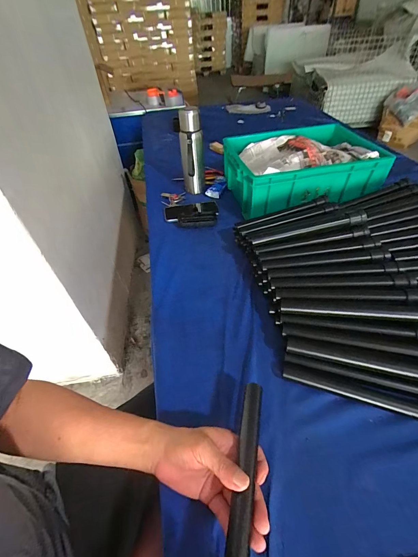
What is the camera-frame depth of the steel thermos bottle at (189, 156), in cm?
84.9
